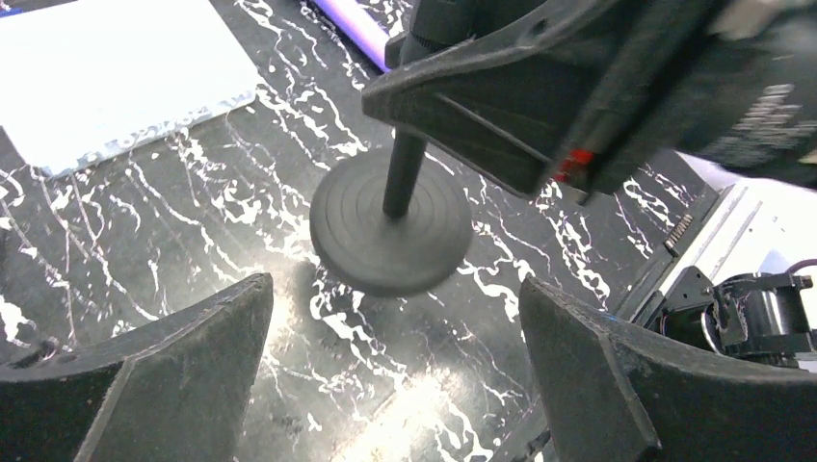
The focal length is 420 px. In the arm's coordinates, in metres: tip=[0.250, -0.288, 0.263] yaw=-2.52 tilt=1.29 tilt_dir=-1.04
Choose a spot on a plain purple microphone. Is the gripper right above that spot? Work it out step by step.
Plain purple microphone: pixel (355, 24)
Spot straight below the gripper: (318, 358)
Error right in the image ≈ 0.010 m
Error up in the image ≈ 0.363 m
Image right, in the arm's axes = (cos(yaw), sin(yaw)) = (cos(-2.52), sin(-2.52)) = (-0.813, -0.582)
Image up, in the arm's axes = (-sin(yaw), cos(yaw)) = (0.582, -0.813)
Move = error right * image right + error up * image up = 0.010 * (-0.813, -0.582) + 0.363 * (0.582, -0.813) = (0.203, -0.301) m
Goal = tip + move = (0.250, -0.288) + (0.203, -0.301) = (0.453, -0.589) m
Length of the move = sqrt(0.203^2 + (-0.301)^2) = 0.363 m
Lined up (within 0.02 m)? 0.363 >= 0.02, so no
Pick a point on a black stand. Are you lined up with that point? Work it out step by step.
Black stand: pixel (389, 214)
Spot straight below the gripper: (318, 358)
Error right in the image ≈ 0.020 m
Error up in the image ≈ 0.069 m
Image right, in the arm's axes = (cos(yaw), sin(yaw)) = (cos(-2.52), sin(-2.52)) = (-0.813, -0.582)
Image up, in the arm's axes = (-sin(yaw), cos(yaw)) = (0.582, -0.813)
Move = error right * image right + error up * image up = 0.020 * (-0.813, -0.582) + 0.069 * (0.582, -0.813) = (0.024, -0.068) m
Goal = tip + move = (0.250, -0.288) + (0.024, -0.068) = (0.274, -0.356) m
Length of the move = sqrt(0.024^2 + (-0.068)^2) = 0.072 m
Lined up (within 0.02 m)? 0.072 >= 0.02, so no
